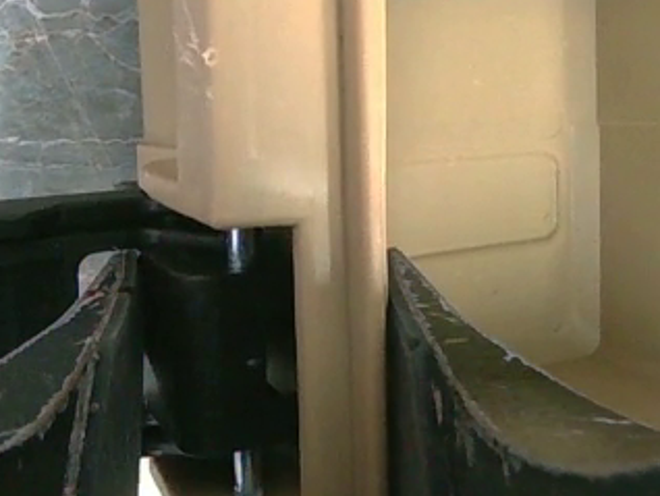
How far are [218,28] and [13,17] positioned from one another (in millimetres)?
163

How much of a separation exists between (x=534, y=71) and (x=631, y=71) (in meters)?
0.04

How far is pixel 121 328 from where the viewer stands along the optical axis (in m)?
0.12

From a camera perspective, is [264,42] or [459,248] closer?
[264,42]

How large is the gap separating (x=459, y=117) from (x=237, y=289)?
0.585 feet

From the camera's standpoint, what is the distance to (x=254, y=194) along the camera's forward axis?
117mm

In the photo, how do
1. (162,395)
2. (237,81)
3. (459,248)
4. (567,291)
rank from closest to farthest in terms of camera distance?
(162,395), (237,81), (459,248), (567,291)

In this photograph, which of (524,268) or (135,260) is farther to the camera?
(524,268)

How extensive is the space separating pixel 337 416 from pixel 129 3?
0.707 feet

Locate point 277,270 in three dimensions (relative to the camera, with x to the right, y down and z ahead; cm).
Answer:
(-0.9, 0.4, 13.4)

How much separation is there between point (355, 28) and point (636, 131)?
0.730 feet

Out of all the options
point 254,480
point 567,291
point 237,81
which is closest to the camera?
point 237,81

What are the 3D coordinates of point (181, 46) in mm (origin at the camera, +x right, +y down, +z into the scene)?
(-22, -30, 117)

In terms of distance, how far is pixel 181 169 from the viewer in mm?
124

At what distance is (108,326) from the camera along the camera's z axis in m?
0.12

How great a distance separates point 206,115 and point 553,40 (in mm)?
223

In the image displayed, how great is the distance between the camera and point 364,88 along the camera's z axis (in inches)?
4.60

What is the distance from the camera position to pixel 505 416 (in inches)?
3.32

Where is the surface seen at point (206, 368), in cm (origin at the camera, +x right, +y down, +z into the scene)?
(-1.4, 1.3, 9.3)

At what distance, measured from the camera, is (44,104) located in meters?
0.25

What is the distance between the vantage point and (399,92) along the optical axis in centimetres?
27.7

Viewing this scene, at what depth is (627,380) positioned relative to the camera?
31.3cm

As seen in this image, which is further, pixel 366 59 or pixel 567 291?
pixel 567 291
